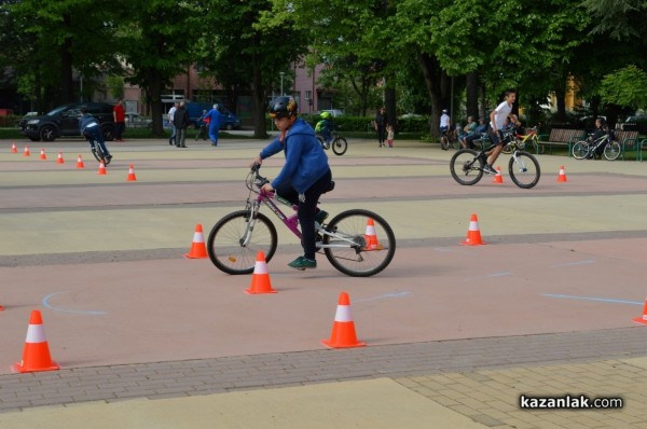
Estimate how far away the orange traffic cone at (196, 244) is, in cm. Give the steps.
Edge pixels: (196, 224), (196, 259)
Actual size ≈ 37.9 cm
Apparent size = 259 - 224 = 35 px
Focal length ≈ 1080 px
Depth = focal length * actual size / apparent size = 1080 * 37.9 / 35 = 1169.5 cm
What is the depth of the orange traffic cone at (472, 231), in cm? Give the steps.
Edge pixels: (473, 213), (480, 245)
Actual size ≈ 39.0 cm
Apparent size = sqrt((480 - 473)^2 + (245 - 213)^2) = 33 px
Depth = focal length * actual size / apparent size = 1080 * 39.0 / 33 = 1276.4 cm
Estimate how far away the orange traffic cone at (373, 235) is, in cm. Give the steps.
Edge pixels: (369, 218), (374, 250)
Actual size ≈ 31.8 cm
Apparent size = sqrt((374 - 369)^2 + (250 - 218)^2) = 32 px
Depth = focal length * actual size / apparent size = 1080 * 31.8 / 32 = 1073.2 cm
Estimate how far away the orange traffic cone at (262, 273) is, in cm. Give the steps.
Edge pixels: (259, 251), (272, 293)
Actual size ≈ 39.8 cm
Apparent size = sqrt((272 - 259)^2 + (293 - 251)^2) = 44 px
Depth = focal length * actual size / apparent size = 1080 * 39.8 / 44 = 976.9 cm
